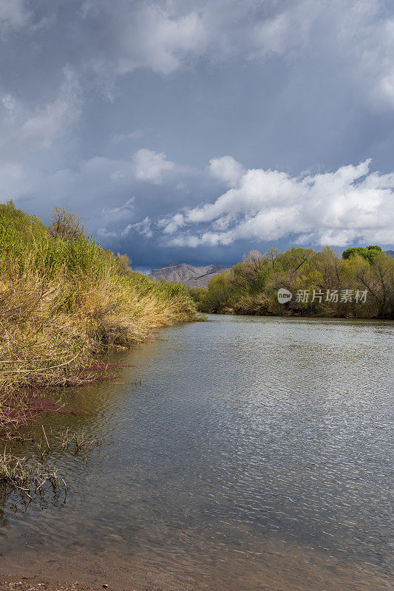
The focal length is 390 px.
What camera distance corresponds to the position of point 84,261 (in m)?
9.47

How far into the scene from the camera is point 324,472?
316cm

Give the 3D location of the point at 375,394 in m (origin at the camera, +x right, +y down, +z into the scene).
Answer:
(2.64, 1.47, 5.80)

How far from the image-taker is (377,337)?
595 inches

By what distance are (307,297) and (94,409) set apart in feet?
115

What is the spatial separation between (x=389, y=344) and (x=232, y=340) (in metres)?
5.11

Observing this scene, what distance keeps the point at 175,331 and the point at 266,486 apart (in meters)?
15.3

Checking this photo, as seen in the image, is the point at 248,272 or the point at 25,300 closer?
the point at 25,300

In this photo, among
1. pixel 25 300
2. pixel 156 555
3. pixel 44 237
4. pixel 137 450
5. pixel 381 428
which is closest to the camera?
pixel 156 555

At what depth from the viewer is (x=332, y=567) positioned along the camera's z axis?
2.01 meters

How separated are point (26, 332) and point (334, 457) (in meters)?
3.97

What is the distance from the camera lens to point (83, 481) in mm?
2908

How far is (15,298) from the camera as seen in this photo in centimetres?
530

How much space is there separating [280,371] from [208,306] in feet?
158

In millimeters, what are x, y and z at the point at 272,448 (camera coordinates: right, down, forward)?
(705, 1435, 3668)

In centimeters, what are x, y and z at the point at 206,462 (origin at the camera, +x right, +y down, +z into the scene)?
(8, 141, 332)

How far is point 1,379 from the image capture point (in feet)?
12.9

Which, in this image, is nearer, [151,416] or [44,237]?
[151,416]

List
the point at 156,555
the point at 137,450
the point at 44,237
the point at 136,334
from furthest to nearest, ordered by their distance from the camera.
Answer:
the point at 136,334, the point at 44,237, the point at 137,450, the point at 156,555

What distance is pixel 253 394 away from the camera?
5809 mm

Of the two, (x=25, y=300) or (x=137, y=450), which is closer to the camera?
(x=137, y=450)

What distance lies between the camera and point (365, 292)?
32906 millimetres

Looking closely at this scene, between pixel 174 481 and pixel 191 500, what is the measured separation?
309mm
